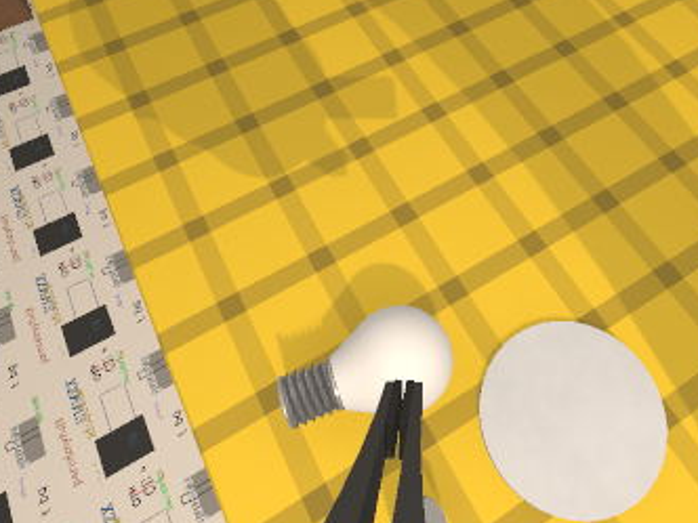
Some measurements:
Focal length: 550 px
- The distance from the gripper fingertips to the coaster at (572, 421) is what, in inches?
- 6.7 inches
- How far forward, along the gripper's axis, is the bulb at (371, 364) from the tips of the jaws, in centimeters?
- 10.3 centimeters
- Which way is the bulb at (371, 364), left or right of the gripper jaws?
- left
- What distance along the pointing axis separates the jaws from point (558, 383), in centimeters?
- 14.4 centimeters
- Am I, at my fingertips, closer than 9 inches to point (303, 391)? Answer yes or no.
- yes
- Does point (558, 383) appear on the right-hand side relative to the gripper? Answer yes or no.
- yes
